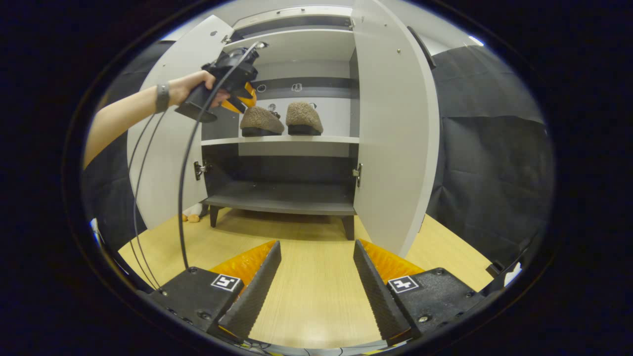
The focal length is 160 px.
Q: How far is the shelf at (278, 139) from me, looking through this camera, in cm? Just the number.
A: 34.4
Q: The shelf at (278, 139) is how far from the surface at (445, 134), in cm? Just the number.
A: 105.6
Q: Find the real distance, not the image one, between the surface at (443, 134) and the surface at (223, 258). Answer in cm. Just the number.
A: 131.9
